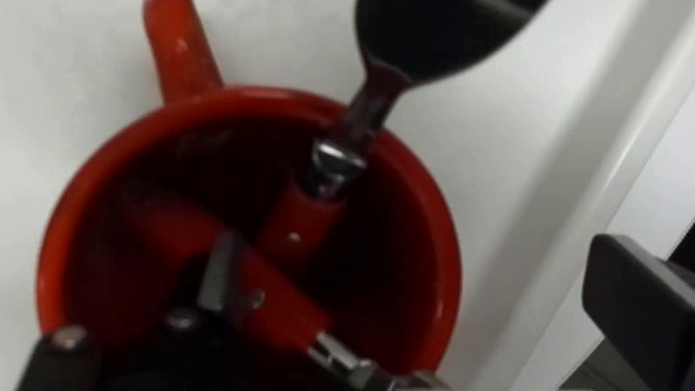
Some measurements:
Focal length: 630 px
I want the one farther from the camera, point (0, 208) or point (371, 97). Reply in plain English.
Of the two, point (0, 208) and point (371, 97), the farther is point (0, 208).

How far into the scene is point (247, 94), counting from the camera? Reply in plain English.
The distance between the camera and point (247, 94) comes out to 13.2 cm.

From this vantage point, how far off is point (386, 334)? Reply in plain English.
Seen from the camera, point (386, 334) lies at a depth of 16.2 cm.

